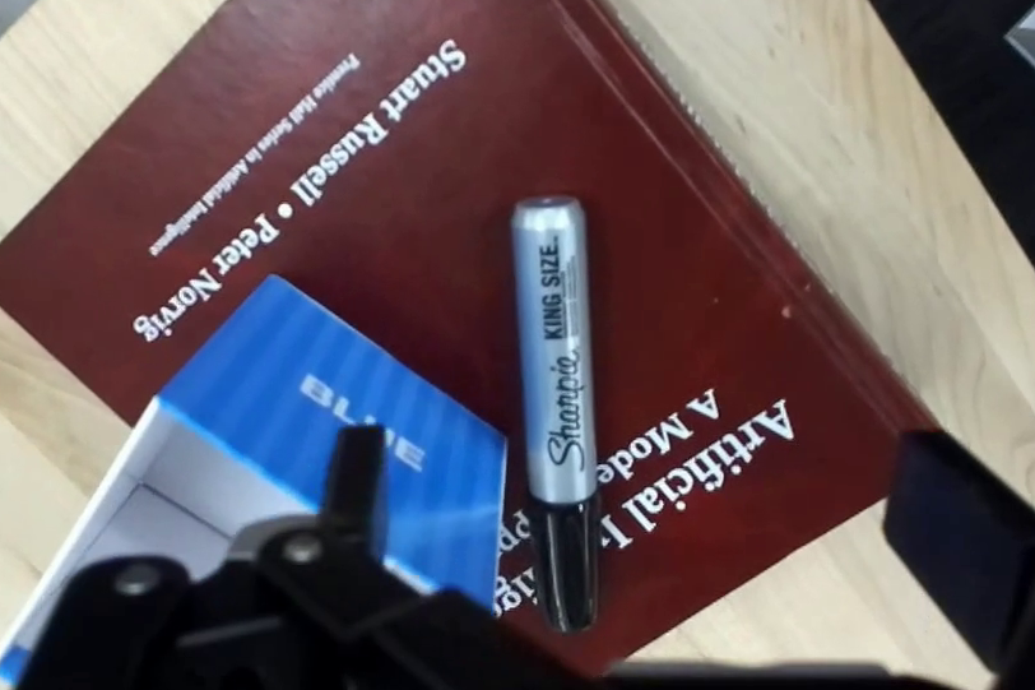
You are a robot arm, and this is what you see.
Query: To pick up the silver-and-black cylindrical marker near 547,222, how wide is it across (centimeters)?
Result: 2.0 cm
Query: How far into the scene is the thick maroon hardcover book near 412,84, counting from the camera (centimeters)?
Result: 26.0 cm
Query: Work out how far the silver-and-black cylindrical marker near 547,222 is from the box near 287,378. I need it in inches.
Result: 3.2 in
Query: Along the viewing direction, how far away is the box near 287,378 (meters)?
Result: 0.242 m
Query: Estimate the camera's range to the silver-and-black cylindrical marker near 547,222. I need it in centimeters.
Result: 25.2 cm
